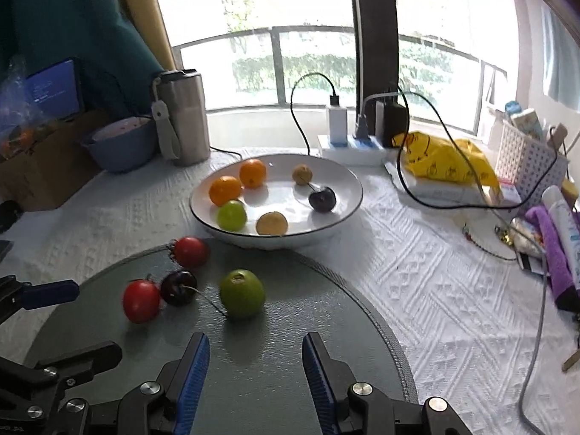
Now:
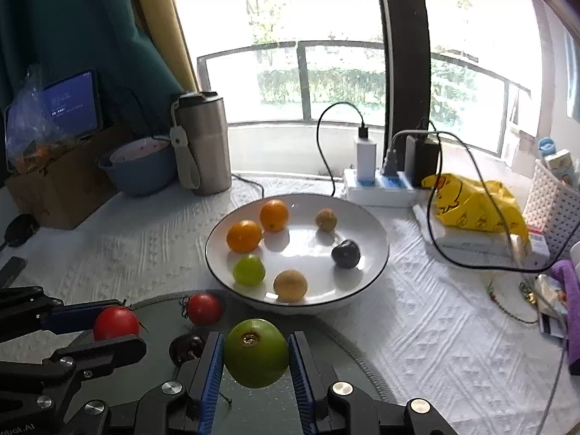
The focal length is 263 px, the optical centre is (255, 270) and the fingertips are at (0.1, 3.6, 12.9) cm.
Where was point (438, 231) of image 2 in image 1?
[409, 181]
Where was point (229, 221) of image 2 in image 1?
[210, 180]
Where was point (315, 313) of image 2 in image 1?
[297, 247]
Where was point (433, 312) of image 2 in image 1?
[410, 247]
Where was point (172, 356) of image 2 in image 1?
[162, 294]
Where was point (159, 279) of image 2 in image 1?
[145, 236]
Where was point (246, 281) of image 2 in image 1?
[230, 226]
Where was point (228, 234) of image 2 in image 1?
[210, 190]
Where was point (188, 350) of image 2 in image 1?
[179, 283]
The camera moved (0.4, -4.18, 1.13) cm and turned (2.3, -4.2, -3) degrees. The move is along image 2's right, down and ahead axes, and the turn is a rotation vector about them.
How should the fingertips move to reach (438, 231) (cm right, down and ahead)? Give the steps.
Match in image 1: (409, 181)
Lens distortion: too large to triangulate
Depth ≈ 23.9 cm
Right of the camera ≈ 20.4 cm
Down from the camera ≈ -4.3 cm
From the fingertips = (right, down, depth) − fingertips = (20.4, -4.3, 23.9) − (0.1, 3.6, 12.9) = (20.3, -7.9, 11.0) cm
Between the fingers? no
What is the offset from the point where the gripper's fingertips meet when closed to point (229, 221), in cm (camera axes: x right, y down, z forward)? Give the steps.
Match in image 1: (210, 180)
Lens distortion: too large to triangulate
Depth ≈ 28.9 cm
Right of the camera = (x − centre x) × depth ÷ focal length = (229 − 255) × 28.9 ÷ 263 = -2.9 cm
Down from the camera = (y − centre y) × depth ÷ focal length = (221 − 270) × 28.9 ÷ 263 = -5.4 cm
From the fingertips = (right, down, depth) − fingertips = (-2.9, -5.4, 28.9) − (0.1, 3.6, 12.9) = (-3.0, -9.0, 16.0) cm
Between the fingers? no
